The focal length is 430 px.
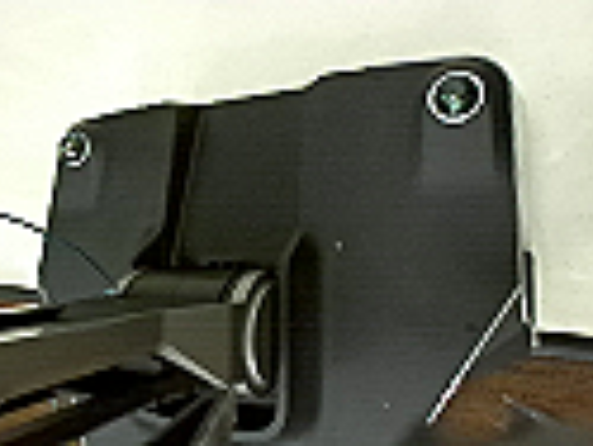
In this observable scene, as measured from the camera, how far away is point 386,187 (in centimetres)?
45.3

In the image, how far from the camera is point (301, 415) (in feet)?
1.430

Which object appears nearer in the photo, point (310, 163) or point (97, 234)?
point (310, 163)

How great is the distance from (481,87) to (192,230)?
1.282 ft

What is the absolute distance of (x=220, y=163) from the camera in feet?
1.952

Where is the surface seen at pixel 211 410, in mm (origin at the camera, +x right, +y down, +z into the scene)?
(-25, 56, 129)

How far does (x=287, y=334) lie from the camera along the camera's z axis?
433 millimetres

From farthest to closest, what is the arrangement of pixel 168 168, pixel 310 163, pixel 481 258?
1. pixel 168 168
2. pixel 310 163
3. pixel 481 258

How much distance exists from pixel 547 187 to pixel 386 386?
1.408 ft

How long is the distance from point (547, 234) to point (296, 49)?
0.555 metres

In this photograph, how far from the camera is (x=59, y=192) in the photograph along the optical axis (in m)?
0.660

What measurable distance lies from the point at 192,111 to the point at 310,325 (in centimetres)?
35.6

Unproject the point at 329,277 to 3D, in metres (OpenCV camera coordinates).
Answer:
(0.036, 0.058, 0.455)

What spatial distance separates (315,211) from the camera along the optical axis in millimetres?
476

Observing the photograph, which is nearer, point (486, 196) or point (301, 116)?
point (486, 196)

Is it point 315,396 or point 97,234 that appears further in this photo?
point 97,234

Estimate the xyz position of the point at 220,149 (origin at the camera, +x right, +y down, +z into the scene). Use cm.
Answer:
(-10.5, -10.3, 60.3)

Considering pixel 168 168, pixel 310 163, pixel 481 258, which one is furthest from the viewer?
pixel 168 168

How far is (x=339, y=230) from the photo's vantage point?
0.461 meters

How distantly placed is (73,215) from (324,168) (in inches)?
15.62

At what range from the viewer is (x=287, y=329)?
1.422 feet

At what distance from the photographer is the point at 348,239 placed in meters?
0.456

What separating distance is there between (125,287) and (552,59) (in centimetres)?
69.1
